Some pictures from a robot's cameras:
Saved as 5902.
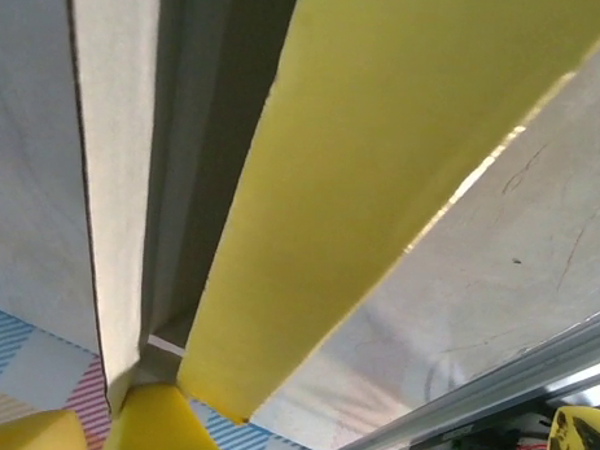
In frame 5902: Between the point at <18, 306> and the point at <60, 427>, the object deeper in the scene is the point at <18, 306>.
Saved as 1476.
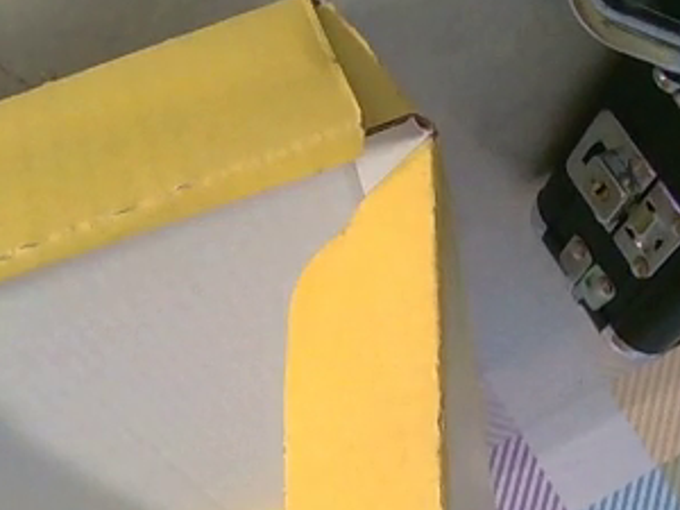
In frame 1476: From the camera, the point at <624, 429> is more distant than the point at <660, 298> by 52cm.
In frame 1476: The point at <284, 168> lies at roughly 13cm from the camera.
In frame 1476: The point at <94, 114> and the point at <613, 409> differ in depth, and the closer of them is the point at <94, 114>.
